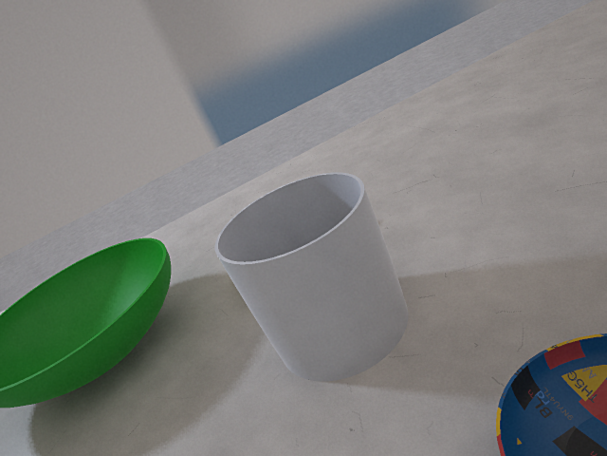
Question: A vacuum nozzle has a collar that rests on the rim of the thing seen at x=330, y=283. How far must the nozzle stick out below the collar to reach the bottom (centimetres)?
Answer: 8.9 cm

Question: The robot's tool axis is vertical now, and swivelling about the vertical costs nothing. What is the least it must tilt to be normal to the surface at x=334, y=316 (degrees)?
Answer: 89°

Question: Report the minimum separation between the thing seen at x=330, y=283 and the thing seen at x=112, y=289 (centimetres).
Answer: 9.3 cm

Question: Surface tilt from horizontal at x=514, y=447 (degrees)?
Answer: 53°

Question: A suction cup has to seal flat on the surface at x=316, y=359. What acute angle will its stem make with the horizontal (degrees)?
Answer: 2°

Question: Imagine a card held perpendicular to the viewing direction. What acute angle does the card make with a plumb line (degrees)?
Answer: 26°

